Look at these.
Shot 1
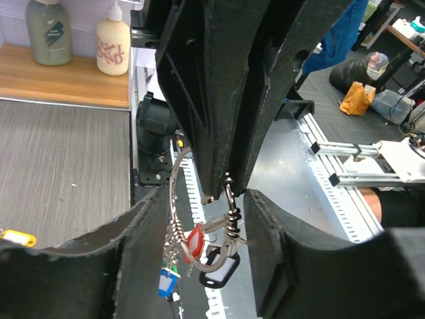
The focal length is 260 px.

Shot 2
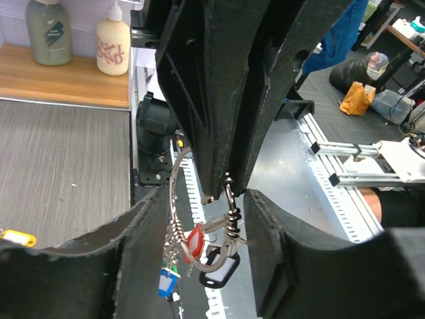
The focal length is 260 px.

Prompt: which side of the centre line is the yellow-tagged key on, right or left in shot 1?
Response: Left.

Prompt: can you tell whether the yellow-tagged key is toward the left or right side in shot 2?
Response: Left.

